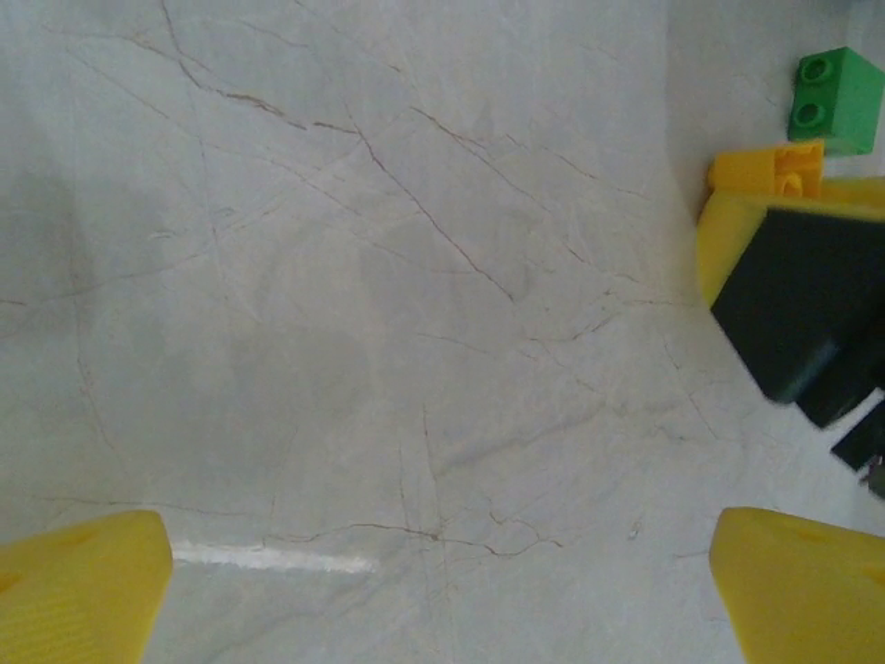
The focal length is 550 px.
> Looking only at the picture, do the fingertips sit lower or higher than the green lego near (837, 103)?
The fingertips are lower in the picture.
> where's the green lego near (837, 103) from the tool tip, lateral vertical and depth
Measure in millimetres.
You'd move 149 mm right, 62 mm up and 149 mm forward.
